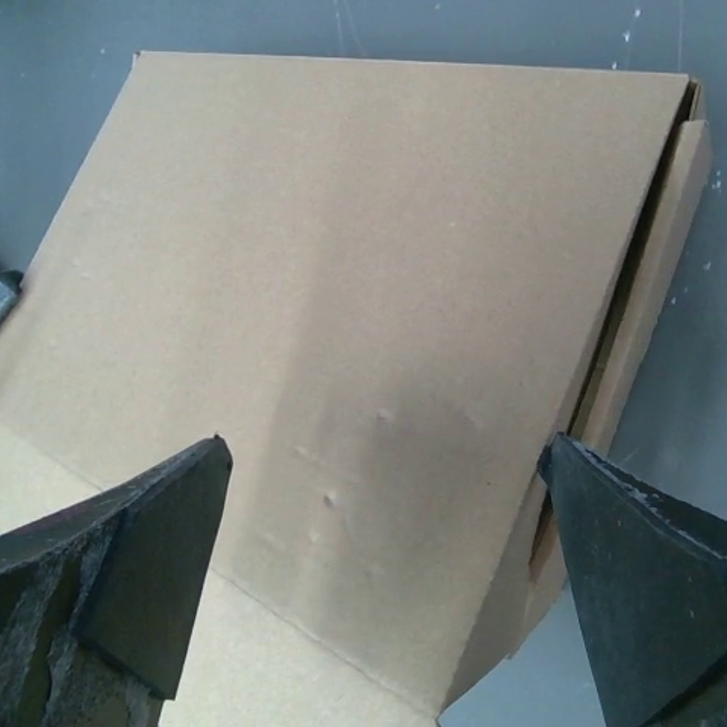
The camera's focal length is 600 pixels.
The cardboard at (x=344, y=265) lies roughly 7.6 centimeters from the fingertips.
